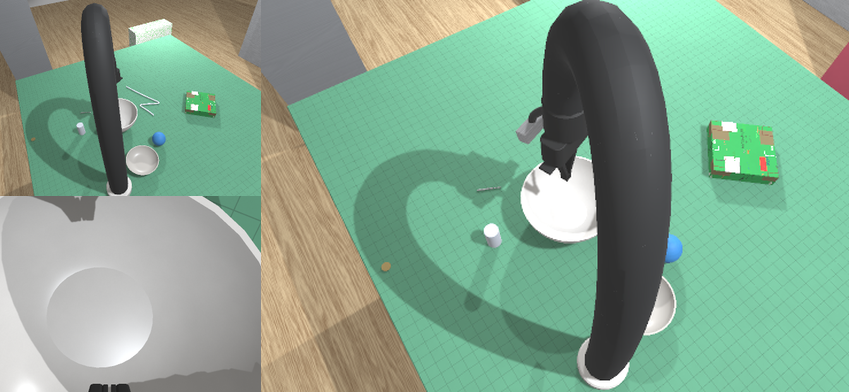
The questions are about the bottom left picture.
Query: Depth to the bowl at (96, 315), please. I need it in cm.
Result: 22.4 centimeters, roughly.
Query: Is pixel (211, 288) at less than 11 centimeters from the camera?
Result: No.
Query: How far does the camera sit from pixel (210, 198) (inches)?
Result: About 8.4 inches from the camera.
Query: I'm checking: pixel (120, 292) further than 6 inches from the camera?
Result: Yes.
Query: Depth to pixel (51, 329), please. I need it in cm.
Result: About 22.4 centimeters.
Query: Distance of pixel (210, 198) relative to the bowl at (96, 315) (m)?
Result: About 0.112 meters.
